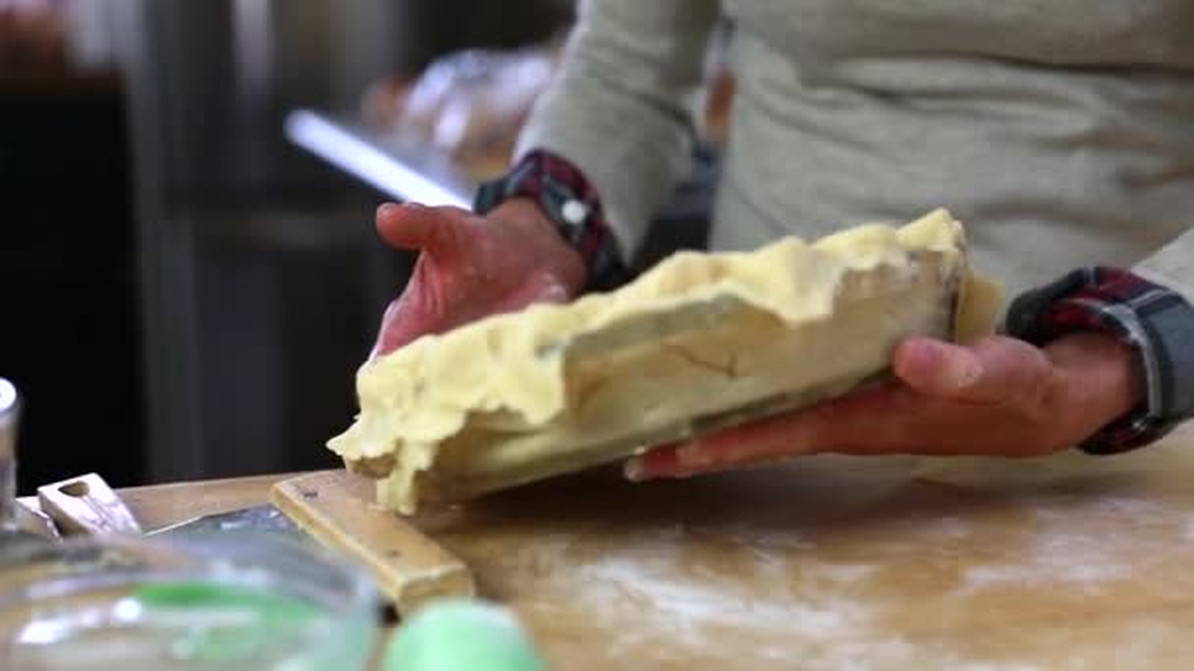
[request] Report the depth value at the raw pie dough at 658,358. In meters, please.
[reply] 1.021m
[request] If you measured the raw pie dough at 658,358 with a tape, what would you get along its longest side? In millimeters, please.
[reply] 260mm
